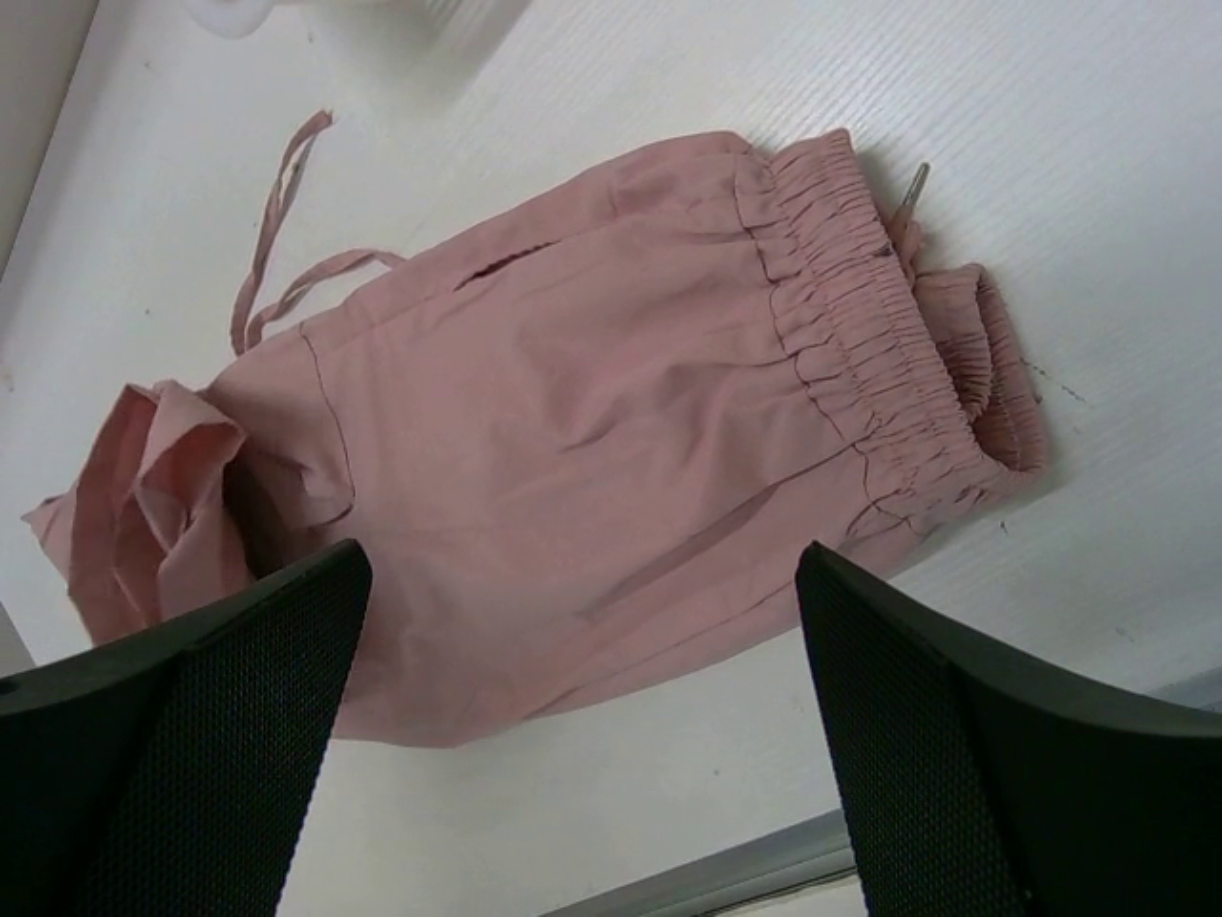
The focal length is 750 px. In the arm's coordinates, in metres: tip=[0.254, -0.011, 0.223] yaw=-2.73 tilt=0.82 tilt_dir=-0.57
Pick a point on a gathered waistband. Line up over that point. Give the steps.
Gathered waistband: pixel (860, 344)
Going straight down, the gripper lands at: (815, 428)
Offset right in the picture ≈ 0.014 m
Offset up in the picture ≈ 0.033 m
Picture right, in the arm's axes = (cos(yaw), sin(yaw)) = (cos(-2.73), sin(-2.73)) = (-0.916, -0.400)
Picture up, in the arm's axes = (-sin(yaw), cos(yaw)) = (0.400, -0.916)
Move = offset right × picture right + offset up × picture up = 0.014 × (-0.916, -0.400) + 0.033 × (0.400, -0.916) = (0.000, -0.036) m
Goal = tip + move = (0.254, -0.011) + (0.000, -0.036) = (0.254, -0.047) m
Length of the move = √(0.000² + (-0.036)²) = 0.036 m
Lined up to begin with (within 0.02 m)? 0.036 ≥ 0.02, so no
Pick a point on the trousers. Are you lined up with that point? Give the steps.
Trousers: pixel (611, 383)
Going straight down, the gripper lands at: (815, 428)
Offset right in the picture ≈ -0.090 m
Offset up in the picture ≈ 0.012 m
Picture right, in the arm's axes = (cos(yaw), sin(yaw)) = (cos(-2.73), sin(-2.73)) = (-0.916, -0.400)
Picture up, in the arm's axes = (-sin(yaw), cos(yaw)) = (0.400, -0.916)
Move = offset right × picture right + offset up × picture up = -0.090 × (-0.916, -0.400) + 0.012 × (0.400, -0.916) = (0.087, 0.025) m
Goal = tip + move = (0.254, -0.011) + (0.087, 0.025) = (0.341, 0.014) m
Length of the move = √(0.087² + 0.025²) = 0.091 m
Lined up (within 0.02 m)? 0.091 ≥ 0.02, so no
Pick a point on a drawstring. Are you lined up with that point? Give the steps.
Drawstring: pixel (277, 213)
Going straight down, the gripper lands at: (815, 428)
Offset right in the picture ≈ -0.366 m
Offset up in the picture ≈ 0.100 m
Picture right, in the arm's axes = (cos(yaw), sin(yaw)) = (cos(-2.73), sin(-2.73)) = (-0.916, -0.400)
Picture up, in the arm's axes = (-sin(yaw), cos(yaw)) = (0.400, -0.916)
Move = offset right × picture right + offset up × picture up = -0.366 × (-0.916, -0.400) + 0.100 × (0.400, -0.916) = (0.375, 0.055) m
Goal = tip + move = (0.254, -0.011) + (0.375, 0.055) = (0.629, 0.044) m
Length of the move = √(0.375² + 0.055²) = 0.379 m
Lined up (within 0.02 m)? 0.379 ≥ 0.02, so no
